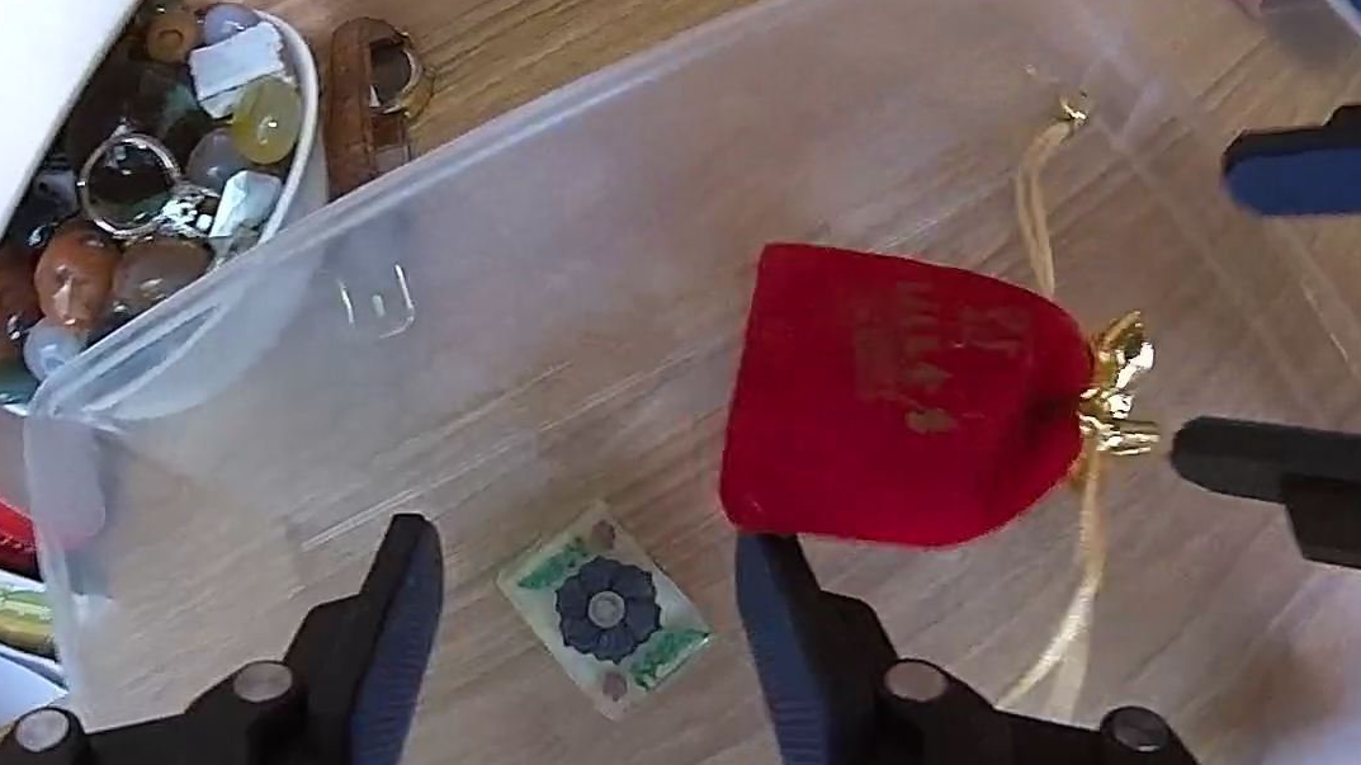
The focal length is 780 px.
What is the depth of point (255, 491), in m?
0.157
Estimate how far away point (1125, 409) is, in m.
0.119
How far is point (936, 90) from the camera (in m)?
0.144
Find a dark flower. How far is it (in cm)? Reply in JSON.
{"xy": [609, 613], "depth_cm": 13.4}
